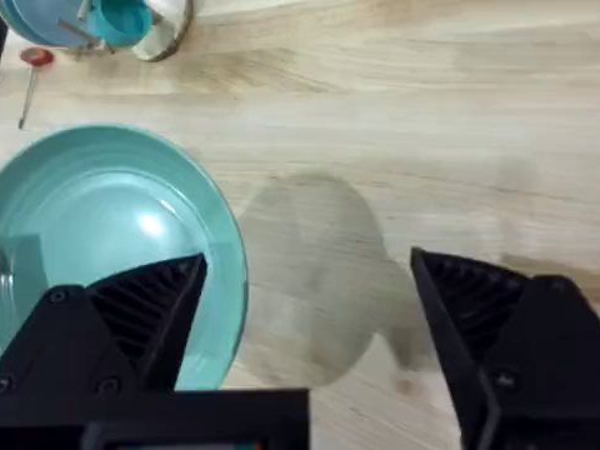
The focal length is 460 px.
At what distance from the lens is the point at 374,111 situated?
38.1cm

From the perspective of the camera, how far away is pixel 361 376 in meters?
0.350

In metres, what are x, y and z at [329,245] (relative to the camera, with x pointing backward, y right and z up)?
(-0.383, 0.025, -0.017)

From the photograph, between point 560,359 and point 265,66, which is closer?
point 560,359

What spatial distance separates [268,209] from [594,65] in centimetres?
27.2

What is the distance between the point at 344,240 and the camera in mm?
376

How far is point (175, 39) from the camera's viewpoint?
1.726ft

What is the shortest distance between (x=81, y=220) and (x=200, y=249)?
79 millimetres

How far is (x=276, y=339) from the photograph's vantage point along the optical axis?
396 millimetres

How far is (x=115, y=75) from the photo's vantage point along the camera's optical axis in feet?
1.945

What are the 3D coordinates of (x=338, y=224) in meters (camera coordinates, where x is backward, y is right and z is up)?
(-0.382, 0.032, 0.001)

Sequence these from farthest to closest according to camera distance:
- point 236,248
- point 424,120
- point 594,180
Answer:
point 424,120 > point 594,180 > point 236,248

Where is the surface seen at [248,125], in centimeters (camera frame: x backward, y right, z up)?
(-45.5, -5.2, 9.9)

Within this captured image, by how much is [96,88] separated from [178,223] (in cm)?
44.7

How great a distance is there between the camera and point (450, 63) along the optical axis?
1.161ft

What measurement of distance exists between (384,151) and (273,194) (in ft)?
0.365

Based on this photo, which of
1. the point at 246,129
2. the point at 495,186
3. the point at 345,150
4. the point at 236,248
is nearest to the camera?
the point at 236,248

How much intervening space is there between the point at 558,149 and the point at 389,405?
8.42 inches

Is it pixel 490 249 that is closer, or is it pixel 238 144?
pixel 490 249

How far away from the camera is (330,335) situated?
1.212ft

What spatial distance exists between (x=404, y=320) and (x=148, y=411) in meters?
0.262

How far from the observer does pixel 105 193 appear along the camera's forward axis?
269 millimetres

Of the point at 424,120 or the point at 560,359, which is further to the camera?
the point at 424,120
